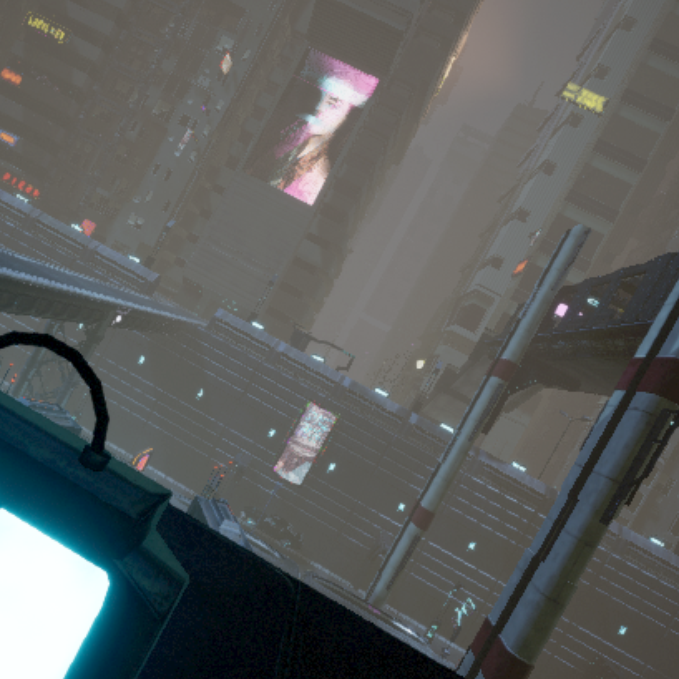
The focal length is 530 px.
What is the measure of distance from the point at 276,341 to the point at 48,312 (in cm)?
2238

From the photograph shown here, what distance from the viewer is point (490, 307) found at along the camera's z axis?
62.4 metres

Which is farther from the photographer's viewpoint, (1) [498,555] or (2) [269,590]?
(1) [498,555]

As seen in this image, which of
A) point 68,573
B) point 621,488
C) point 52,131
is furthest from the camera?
point 52,131

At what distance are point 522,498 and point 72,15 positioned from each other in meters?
63.0

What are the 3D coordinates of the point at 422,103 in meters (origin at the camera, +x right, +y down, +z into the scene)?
(9.02, -26.77, 62.37)

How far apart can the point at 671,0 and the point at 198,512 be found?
7258cm

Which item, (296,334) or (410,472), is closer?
(410,472)

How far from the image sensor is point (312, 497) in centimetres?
4192

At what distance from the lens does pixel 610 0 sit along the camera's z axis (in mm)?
82153

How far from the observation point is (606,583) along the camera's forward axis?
4197 centimetres

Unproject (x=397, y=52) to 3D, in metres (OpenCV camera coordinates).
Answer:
(5.35, -28.17, 53.63)

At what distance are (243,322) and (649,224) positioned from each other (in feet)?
212

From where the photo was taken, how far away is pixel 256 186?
177 ft

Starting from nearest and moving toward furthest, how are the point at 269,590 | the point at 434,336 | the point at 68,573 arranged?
the point at 68,573 → the point at 269,590 → the point at 434,336

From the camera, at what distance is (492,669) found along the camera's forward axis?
1499 centimetres

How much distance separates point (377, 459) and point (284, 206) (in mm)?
27200

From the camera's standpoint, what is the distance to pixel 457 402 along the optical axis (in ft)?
160

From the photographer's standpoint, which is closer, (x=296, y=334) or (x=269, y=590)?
(x=269, y=590)

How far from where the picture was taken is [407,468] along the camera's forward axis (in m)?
42.2

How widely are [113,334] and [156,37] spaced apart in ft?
109

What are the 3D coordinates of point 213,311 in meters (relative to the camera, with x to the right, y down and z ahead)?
(-13.27, -2.87, 53.78)

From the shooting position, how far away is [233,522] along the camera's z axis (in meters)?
14.3
